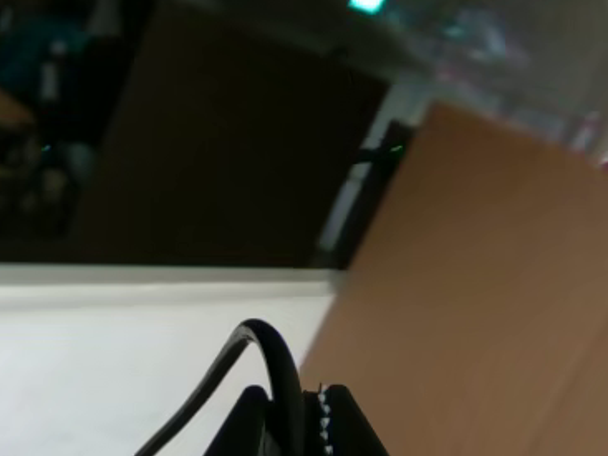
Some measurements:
Point column 456, row 193 vs point column 318, row 191, which is nearer the lens? Answer: point column 456, row 193
How much more distant than point column 229, row 425 is point column 287, row 266? (Unit: millimeters) No need to be exact. Answer: 1055
Nearer to camera: point column 605, row 87, or point column 310, row 229? Answer: point column 310, row 229
Q: distance between point column 310, row 229 and point column 318, row 191? (Unit: millimeters) No need to be exact. Answer: 87
Next, the distance between point column 456, row 193 and point column 605, row 87. (Unit: millimeters) No need to be exact. Answer: 1597
Please determine how far apart point column 229, row 425 and point column 287, row 266 are. (Unit: millimeters) No need to be exact. Answer: 1057
